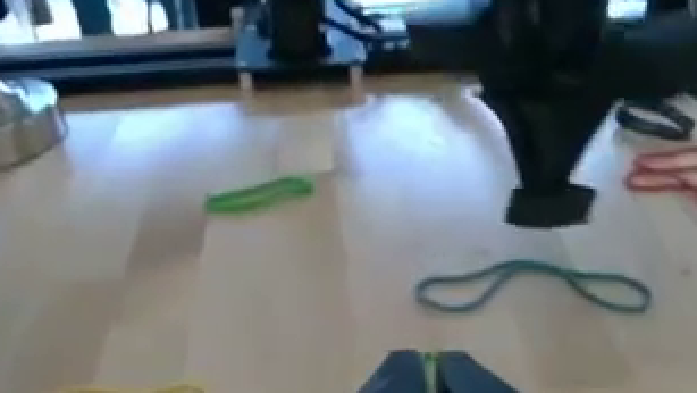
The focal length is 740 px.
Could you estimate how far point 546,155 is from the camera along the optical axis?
1.310 ft

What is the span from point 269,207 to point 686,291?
0.279 metres

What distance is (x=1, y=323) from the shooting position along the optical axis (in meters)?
0.427

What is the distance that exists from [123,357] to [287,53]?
1.337 ft

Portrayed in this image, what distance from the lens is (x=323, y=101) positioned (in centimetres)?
68.8

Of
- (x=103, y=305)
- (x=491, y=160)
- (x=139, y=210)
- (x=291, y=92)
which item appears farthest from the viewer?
(x=291, y=92)

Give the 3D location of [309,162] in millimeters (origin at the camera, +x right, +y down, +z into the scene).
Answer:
(-31, -26, 587)

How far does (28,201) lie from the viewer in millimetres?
553

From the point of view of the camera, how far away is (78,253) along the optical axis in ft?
1.606

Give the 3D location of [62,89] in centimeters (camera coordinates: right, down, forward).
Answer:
(-28.0, -10.3, 72.6)

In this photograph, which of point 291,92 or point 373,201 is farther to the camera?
point 291,92

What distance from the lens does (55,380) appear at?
0.385 meters

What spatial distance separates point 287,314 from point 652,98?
0.225 m

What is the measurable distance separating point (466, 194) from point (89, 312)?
0.270 m

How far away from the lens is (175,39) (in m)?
0.831

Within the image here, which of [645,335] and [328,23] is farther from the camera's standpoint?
[328,23]

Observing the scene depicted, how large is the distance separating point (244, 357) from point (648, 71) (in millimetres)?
245

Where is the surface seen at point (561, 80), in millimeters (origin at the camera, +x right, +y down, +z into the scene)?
(102, -55, 359)

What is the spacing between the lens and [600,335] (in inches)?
15.78

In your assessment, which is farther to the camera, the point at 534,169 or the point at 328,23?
the point at 328,23

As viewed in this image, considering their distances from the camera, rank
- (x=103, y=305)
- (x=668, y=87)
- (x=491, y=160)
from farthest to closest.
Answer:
(x=491, y=160)
(x=103, y=305)
(x=668, y=87)

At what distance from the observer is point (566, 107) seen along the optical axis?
1.248ft

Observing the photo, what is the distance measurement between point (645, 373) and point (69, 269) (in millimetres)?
353
